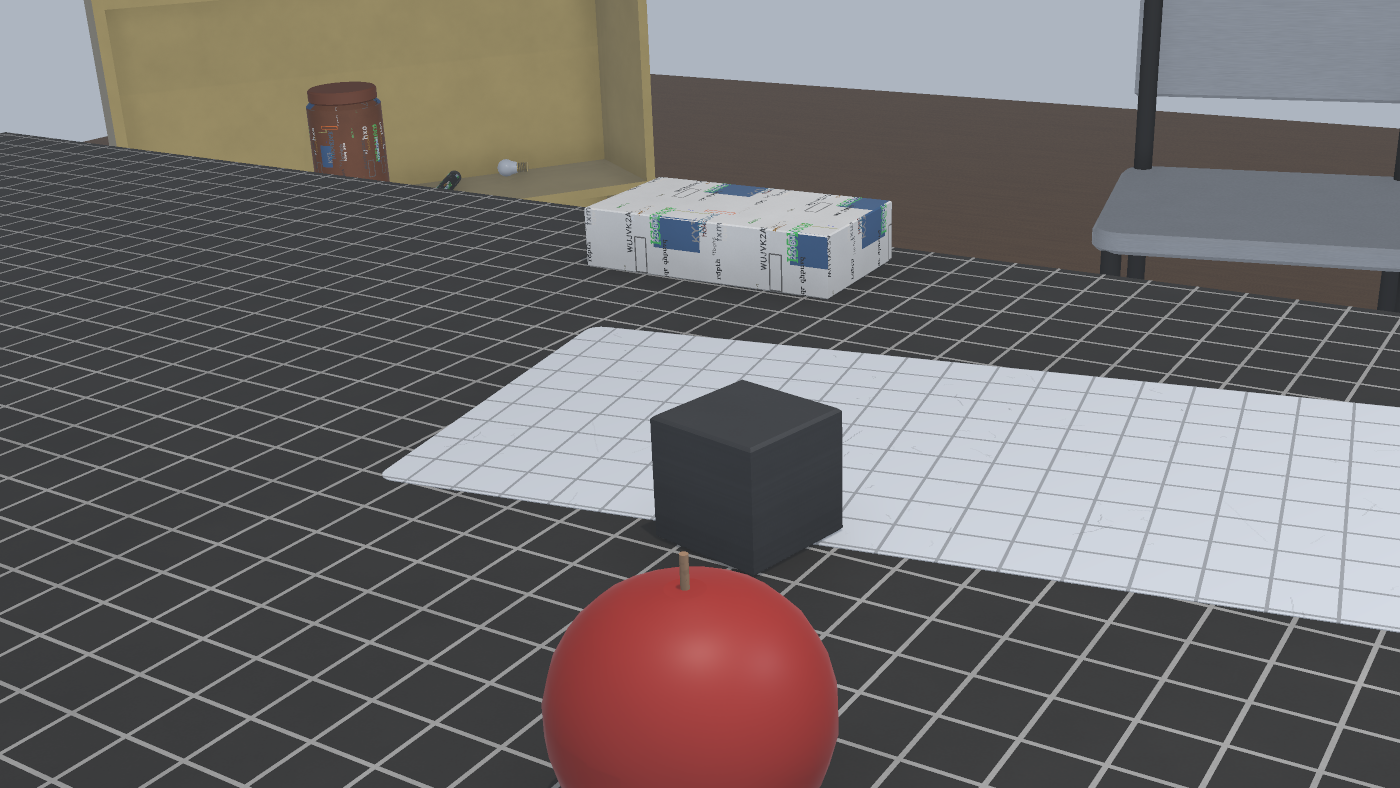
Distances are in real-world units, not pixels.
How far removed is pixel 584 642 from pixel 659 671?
1.02 inches

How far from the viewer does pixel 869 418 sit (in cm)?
70.6

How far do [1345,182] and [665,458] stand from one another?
204.0 centimetres

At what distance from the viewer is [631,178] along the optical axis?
203.0 cm

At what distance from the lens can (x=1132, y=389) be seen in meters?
0.73

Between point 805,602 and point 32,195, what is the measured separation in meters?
0.87

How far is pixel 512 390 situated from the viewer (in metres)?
0.76

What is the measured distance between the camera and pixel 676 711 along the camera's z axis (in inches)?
15.09

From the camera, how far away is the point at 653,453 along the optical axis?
588 millimetres

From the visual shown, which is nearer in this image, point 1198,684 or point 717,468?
point 1198,684

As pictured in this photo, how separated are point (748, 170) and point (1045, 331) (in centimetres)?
380.6

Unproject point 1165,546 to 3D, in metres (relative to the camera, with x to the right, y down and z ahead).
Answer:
(0.173, 0.057, 0.579)

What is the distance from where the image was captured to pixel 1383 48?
7.509 ft

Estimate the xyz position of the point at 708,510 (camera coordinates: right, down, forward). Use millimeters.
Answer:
(3, 43, 575)

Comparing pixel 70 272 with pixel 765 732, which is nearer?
pixel 765 732

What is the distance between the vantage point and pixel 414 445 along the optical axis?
698mm
